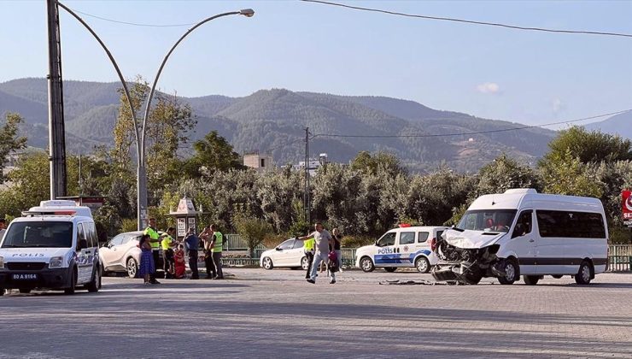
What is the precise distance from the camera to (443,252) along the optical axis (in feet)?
96.2

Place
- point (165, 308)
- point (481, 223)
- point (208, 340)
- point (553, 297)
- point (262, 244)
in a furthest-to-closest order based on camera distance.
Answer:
point (262, 244), point (481, 223), point (553, 297), point (165, 308), point (208, 340)

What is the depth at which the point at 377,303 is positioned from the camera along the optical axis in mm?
20516

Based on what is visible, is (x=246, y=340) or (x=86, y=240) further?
(x=86, y=240)

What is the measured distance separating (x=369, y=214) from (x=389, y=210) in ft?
4.94

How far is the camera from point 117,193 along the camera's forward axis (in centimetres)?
7669

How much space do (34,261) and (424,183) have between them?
148 feet

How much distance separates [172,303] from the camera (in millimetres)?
20391

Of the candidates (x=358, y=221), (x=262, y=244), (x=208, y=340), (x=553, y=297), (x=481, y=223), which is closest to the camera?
(x=208, y=340)

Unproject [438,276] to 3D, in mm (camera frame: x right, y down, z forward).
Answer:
(3520, 2784, 29438)

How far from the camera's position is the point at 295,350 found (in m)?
12.4

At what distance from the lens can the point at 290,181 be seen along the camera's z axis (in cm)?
7231

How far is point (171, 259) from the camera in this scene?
108 feet

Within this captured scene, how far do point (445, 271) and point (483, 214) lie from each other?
6.51 ft

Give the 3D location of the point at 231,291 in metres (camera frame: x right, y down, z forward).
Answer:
(-2.06, 2.73, 25.14)

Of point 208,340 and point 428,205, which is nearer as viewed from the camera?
point 208,340

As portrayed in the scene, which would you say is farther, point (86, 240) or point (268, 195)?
point (268, 195)

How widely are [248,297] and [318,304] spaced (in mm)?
2625

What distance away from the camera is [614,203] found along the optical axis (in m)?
64.3

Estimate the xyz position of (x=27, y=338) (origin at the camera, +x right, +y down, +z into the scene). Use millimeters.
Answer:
(-3825, 2114, 13602)

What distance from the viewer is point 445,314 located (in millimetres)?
17719

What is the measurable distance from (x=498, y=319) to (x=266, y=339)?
5.04 meters

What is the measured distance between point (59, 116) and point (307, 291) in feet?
31.7
